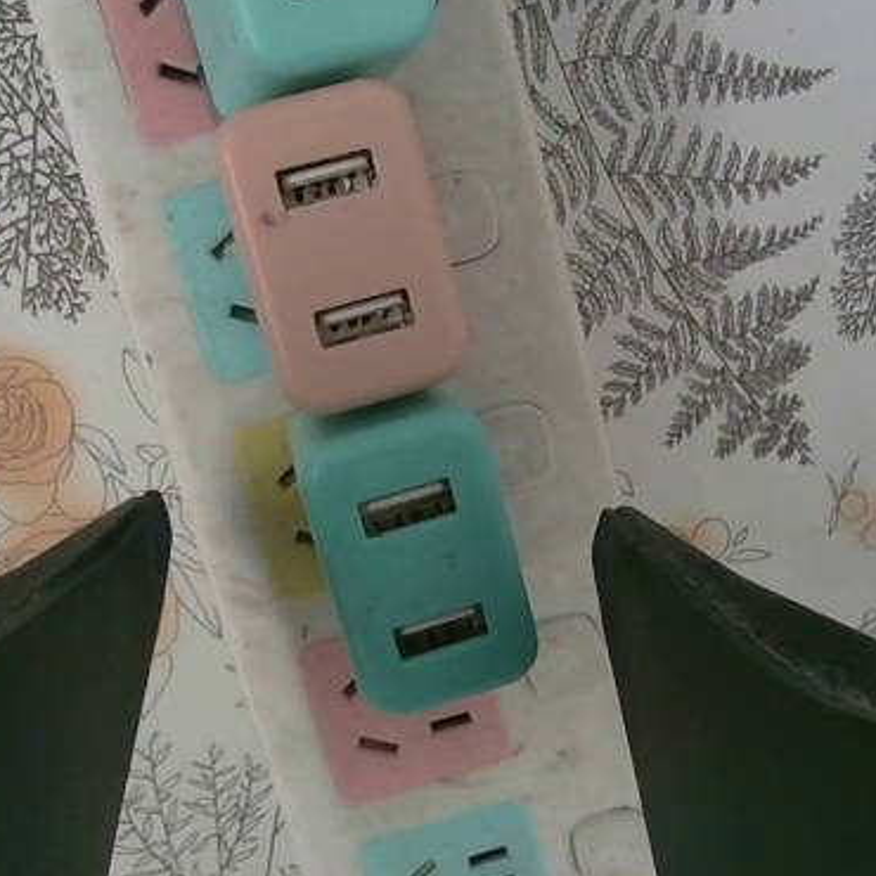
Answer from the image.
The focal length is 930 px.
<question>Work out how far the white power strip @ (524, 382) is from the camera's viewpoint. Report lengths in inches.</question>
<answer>Roughly 6.5 in</answer>
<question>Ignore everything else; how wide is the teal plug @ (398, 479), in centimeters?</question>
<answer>Roughly 2.5 cm</answer>
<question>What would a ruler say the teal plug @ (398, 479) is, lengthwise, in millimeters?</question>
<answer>Roughly 42 mm</answer>
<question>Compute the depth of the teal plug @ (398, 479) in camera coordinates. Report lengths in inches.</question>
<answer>Roughly 4.8 in</answer>
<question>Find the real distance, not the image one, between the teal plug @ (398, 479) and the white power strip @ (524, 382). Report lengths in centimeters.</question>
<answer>Roughly 5.2 cm</answer>
